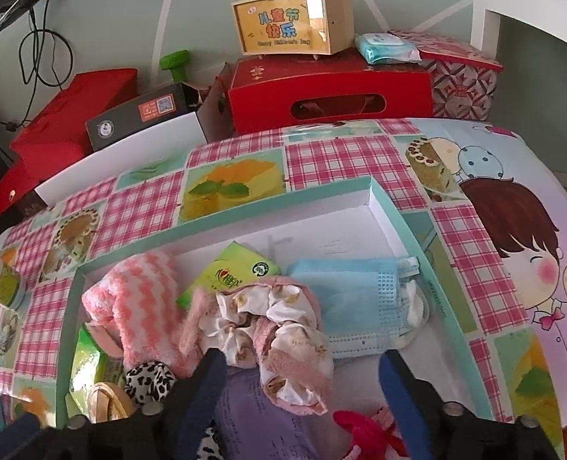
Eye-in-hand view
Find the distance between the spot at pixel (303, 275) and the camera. Approx. 172 mm.
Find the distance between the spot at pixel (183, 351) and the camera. Approx. 145 mm.
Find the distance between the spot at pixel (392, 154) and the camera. Approx. 283 mm.
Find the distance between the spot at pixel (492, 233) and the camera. Approx. 199 mm.
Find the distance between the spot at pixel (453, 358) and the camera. Approx. 134 mm.
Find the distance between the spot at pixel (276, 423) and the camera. Approx. 124 mm.
